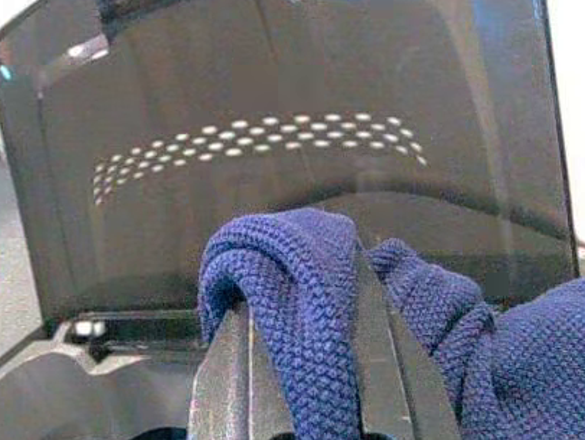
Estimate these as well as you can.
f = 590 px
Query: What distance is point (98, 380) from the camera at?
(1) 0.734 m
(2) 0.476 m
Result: 2
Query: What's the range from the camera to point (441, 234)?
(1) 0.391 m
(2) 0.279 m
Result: 1
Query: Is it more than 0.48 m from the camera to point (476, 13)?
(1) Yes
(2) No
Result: 2
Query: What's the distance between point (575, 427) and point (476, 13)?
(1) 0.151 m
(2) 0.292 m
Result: 2
